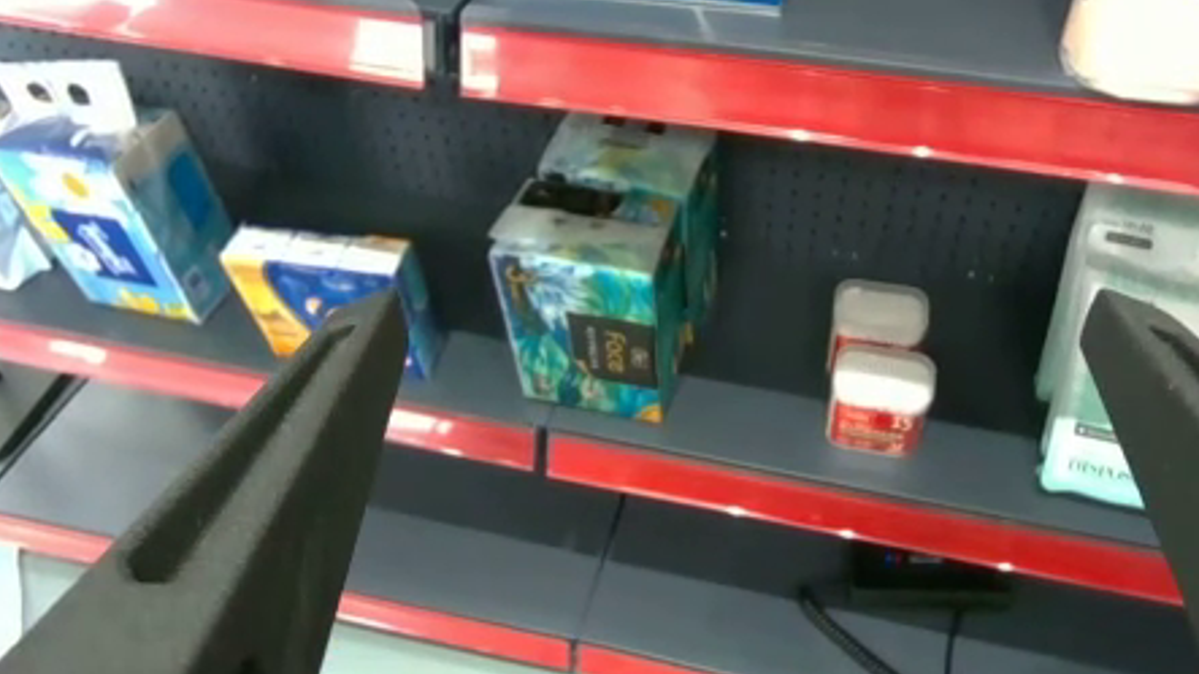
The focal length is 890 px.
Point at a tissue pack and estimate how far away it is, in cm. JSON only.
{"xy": [585, 244], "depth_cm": 66.4}
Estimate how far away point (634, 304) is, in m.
0.680
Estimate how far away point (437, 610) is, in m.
1.005
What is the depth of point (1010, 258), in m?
0.887
